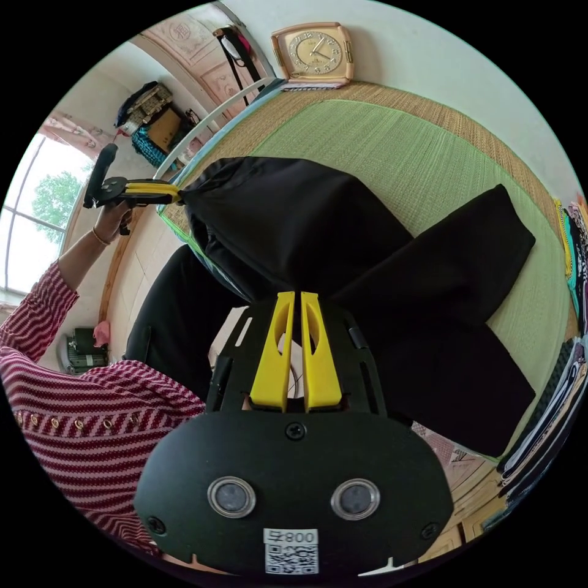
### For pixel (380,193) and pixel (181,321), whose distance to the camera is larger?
pixel (181,321)

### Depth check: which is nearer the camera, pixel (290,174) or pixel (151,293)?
pixel (290,174)

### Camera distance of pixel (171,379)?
29.8 centimetres

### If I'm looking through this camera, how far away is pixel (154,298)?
36.1 centimetres

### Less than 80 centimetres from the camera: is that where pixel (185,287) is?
yep

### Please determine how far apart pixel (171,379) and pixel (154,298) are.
21.4 centimetres

